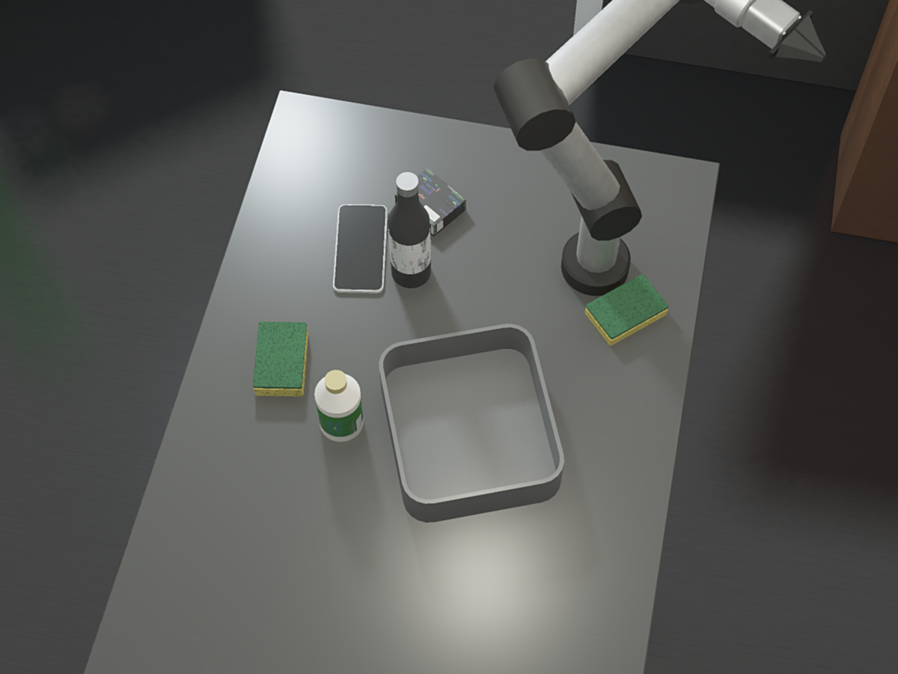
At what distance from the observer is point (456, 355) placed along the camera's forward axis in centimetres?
219.1

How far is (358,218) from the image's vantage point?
2.31 metres

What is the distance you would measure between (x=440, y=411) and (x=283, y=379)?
8.99 inches

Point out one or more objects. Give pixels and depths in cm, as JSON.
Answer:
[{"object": "box", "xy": [438, 201], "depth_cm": 230.3}, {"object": "bin", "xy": [470, 423], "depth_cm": 214.2}]

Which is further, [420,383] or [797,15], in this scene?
[420,383]

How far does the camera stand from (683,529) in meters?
2.94

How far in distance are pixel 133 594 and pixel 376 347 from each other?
494mm

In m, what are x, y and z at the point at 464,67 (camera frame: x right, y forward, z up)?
(0.036, 3.513, 0.626)

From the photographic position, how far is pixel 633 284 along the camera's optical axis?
223.1 centimetres

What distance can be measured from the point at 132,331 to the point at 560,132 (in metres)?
1.54

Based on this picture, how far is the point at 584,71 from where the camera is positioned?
189.1 centimetres

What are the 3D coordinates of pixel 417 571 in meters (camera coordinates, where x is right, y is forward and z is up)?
(-0.043, 2.035, -0.315)

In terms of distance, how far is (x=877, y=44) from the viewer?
3.09m

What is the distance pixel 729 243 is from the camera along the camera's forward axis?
326.8 centimetres

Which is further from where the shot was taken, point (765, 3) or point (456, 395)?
point (456, 395)

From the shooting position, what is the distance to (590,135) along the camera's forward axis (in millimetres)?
3415

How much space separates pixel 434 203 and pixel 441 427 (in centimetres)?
36.9

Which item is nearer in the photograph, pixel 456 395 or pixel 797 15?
pixel 797 15
